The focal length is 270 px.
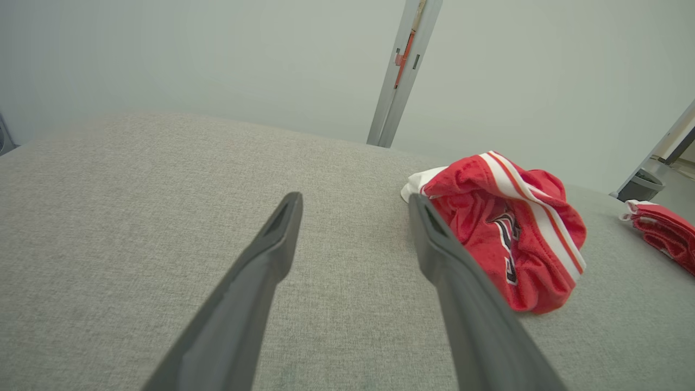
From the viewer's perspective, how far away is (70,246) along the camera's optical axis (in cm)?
18.8

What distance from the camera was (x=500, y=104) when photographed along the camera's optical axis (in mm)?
740

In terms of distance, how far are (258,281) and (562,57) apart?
0.92 metres

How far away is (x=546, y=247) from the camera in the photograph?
7.94 inches

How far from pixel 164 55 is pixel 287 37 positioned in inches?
11.62

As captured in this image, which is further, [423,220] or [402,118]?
[402,118]

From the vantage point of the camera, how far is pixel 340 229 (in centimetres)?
26.0

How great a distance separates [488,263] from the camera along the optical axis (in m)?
0.21

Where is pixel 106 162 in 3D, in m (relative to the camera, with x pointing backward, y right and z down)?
(-0.272, -0.256, -0.025)

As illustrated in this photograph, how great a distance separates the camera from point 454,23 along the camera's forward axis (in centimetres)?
61.8

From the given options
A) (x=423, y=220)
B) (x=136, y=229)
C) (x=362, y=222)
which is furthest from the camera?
(x=362, y=222)

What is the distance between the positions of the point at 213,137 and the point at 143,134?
0.274 ft

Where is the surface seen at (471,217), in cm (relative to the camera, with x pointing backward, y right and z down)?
(-22.7, 10.7, 2.7)

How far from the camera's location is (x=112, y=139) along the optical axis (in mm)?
312

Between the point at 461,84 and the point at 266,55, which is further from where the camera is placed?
the point at 461,84

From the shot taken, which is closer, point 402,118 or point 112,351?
point 112,351

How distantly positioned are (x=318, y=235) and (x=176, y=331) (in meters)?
0.13

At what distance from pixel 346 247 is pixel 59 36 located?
0.83 metres

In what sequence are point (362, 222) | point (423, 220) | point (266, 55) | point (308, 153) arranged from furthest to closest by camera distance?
point (266, 55)
point (308, 153)
point (362, 222)
point (423, 220)

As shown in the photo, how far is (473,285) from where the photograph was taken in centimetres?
6.6

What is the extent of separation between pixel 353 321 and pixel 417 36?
2.150 ft

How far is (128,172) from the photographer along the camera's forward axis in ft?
0.87

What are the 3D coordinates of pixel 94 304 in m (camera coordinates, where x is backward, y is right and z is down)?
(-0.162, -0.163, 0.077)
